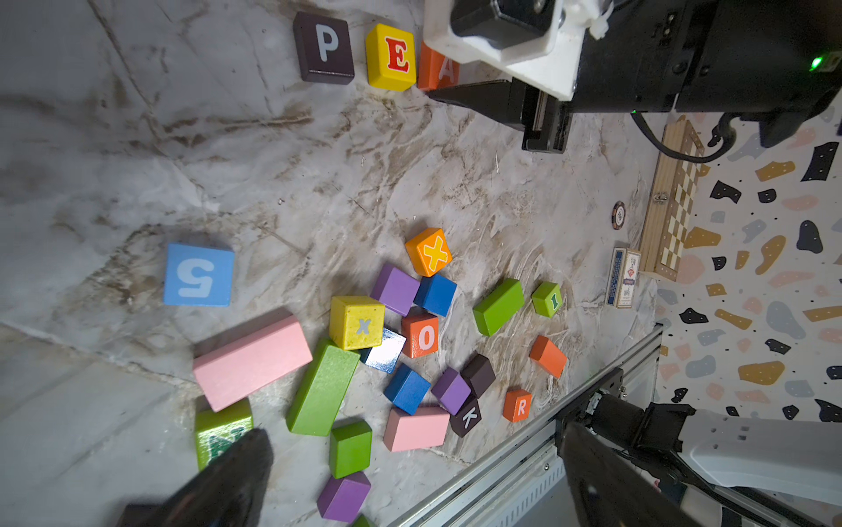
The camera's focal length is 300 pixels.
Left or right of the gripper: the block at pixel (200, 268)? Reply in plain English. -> I'm going with left.
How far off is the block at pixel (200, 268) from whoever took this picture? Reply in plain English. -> The block at pixel (200, 268) sits about 16.0 cm away.
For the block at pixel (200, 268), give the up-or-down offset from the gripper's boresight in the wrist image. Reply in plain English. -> Go 1.8 cm up.
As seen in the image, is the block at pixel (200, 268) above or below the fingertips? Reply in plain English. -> The block at pixel (200, 268) appears above the fingertips in the image.
